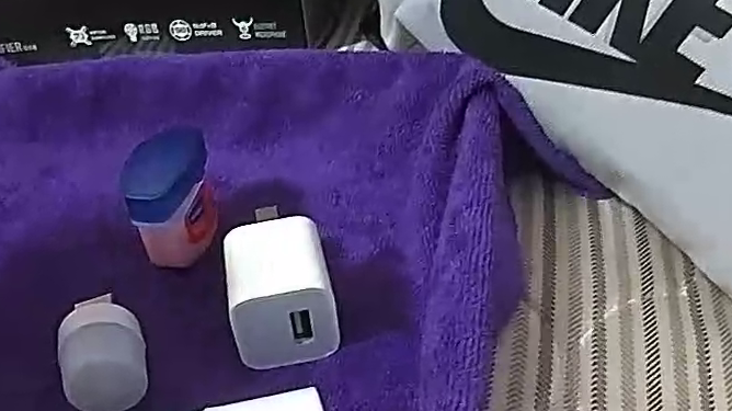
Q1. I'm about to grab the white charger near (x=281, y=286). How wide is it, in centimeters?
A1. About 2.5 cm, judging by the image.

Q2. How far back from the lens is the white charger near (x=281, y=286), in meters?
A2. Its depth is about 0.161 m.

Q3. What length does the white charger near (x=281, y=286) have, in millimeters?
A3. About 41 mm.

